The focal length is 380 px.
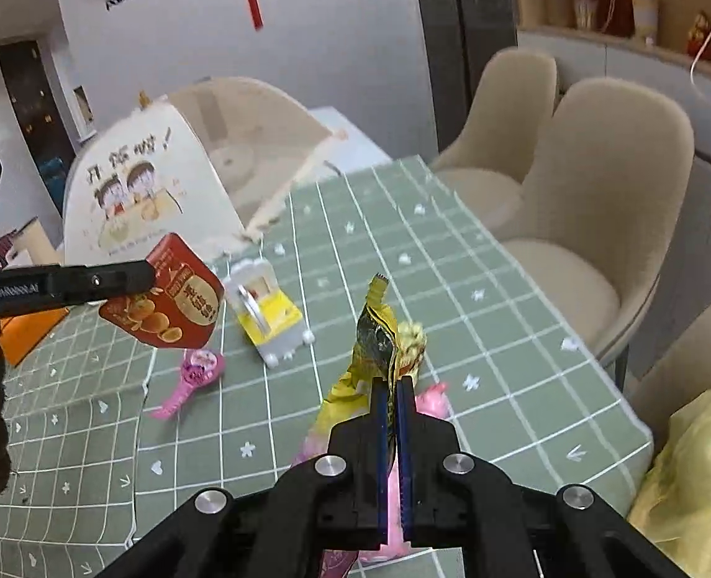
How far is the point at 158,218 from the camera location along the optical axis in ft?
1.785

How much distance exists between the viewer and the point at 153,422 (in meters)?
0.337

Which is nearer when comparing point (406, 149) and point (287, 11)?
point (287, 11)

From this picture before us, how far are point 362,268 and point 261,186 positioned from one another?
1.166 ft

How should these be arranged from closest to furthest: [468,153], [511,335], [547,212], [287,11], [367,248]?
[511,335]
[367,248]
[547,212]
[468,153]
[287,11]

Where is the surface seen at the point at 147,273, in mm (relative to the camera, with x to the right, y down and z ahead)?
(-116, -9, 192)

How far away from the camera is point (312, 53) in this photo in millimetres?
1687

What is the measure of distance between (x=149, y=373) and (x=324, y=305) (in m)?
0.221

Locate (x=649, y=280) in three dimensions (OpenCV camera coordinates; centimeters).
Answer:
(58.4, -1.9, 60.3)

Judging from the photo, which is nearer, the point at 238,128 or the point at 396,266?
the point at 396,266

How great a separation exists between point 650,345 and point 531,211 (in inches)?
22.30

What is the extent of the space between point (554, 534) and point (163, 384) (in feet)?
1.339

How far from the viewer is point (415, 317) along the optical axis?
1.225 ft

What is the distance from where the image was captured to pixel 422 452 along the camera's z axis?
84mm

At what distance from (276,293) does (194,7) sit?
184.7 centimetres

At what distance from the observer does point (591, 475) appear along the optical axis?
21.5 cm

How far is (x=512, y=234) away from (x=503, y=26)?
83.9 cm

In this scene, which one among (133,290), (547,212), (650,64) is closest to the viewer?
(133,290)

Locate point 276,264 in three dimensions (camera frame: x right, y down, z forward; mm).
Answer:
(-104, -32, 494)

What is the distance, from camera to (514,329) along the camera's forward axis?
0.335 metres

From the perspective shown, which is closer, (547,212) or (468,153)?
(547,212)

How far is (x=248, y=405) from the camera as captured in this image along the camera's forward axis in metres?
0.335

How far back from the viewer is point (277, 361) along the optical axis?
368 mm
